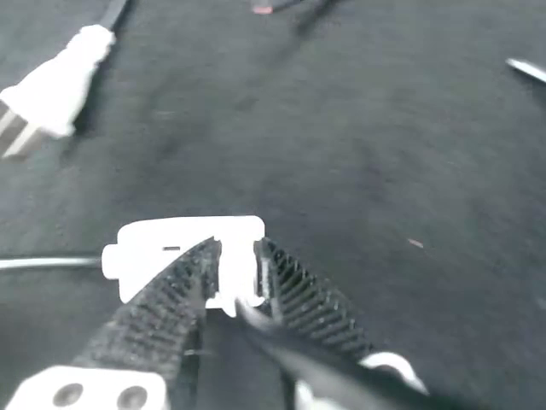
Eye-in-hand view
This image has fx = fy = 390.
How far into the scene is the white socket block at 154,251, counting from the camera?
[A] 14 centimeters
[B] 24 centimeters
Answer:
[A]
How far into the scene is the white two-prong plug at 51,81, counting from the camera?
[A] 9 centimeters
[B] 14 centimeters
Answer:
[B]
How far into the scene is the spot at 412,335, counting from the camera?
[A] 14 centimeters
[B] 7 centimeters
Answer:
[A]
